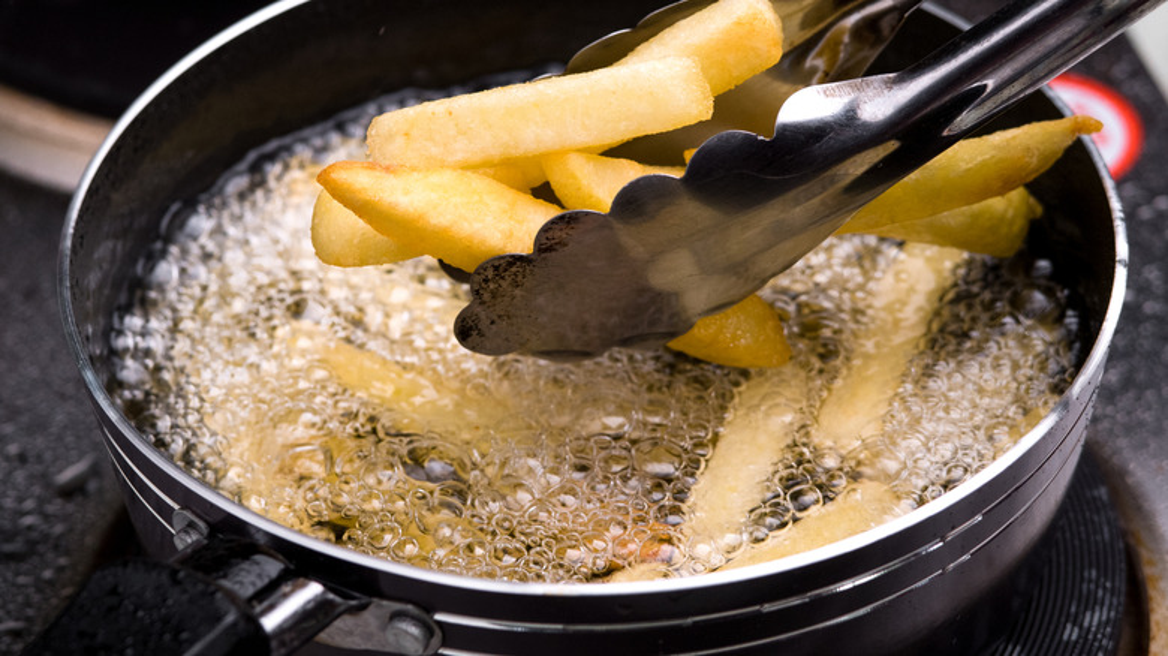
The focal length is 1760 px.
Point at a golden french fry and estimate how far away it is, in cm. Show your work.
Location: (544, 114)
Edges: (370, 144), (709, 87)
Size in pixels = sqrt((709 - 370)**2 + (144 - 87)**2) = 344 px
Physical size ~ 6.3 cm
Distance = focal length * physical size / size in pixels = 1760 * 6.3 / 344 = 32.2 cm
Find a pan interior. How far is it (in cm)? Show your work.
Location: (536, 423)
Edges: (117, 363), (1038, 415)
Size in pixels = sqrt((1038 - 117)**2 + (415 - 363)**2) = 922 px
Physical size ~ 19.2 cm
Distance = focal length * physical size / size in pixels = 1760 * 19.2 / 922 = 36.7 cm
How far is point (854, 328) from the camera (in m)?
0.379
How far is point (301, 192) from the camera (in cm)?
43.0
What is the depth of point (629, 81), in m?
0.321
